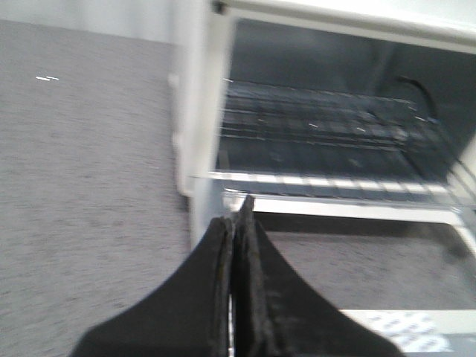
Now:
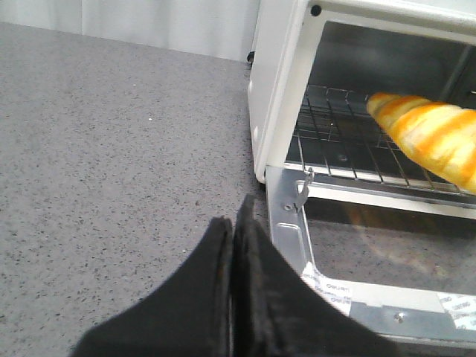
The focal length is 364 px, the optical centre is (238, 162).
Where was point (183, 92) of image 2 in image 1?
[102, 85]
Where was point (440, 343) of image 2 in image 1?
out of view
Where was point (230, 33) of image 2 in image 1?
[155, 12]
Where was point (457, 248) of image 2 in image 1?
[388, 247]
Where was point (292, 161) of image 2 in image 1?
[220, 170]
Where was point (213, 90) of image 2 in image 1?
[138, 80]
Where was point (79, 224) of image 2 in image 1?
out of view
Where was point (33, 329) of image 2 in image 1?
out of view
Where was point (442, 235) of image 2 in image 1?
[374, 233]
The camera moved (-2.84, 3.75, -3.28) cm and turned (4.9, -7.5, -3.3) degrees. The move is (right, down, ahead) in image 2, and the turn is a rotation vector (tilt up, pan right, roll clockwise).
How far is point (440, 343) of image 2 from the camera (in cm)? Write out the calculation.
In image 1: out of view, so can't triangulate
Estimated depth ≈ 24.1 cm
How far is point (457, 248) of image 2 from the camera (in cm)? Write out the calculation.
In image 1: (388, 247)
Lens distortion: small
With the camera's turn undone = (388, 247) rotated by (-4.9, 7.5, 3.3) degrees = (445, 298)
Shift in y = 298 - 248 = 50 px
Pixels from centre = 298 - 162 = 136 px
Depth = (focal length × move down - pixels from centre × move ahead) / shift = (364 × 3.75 - 136 × (-3.28)) / 50 = (1365 - (-446.08)) / 50 = 1811.08 / 50 = 36.2 cm
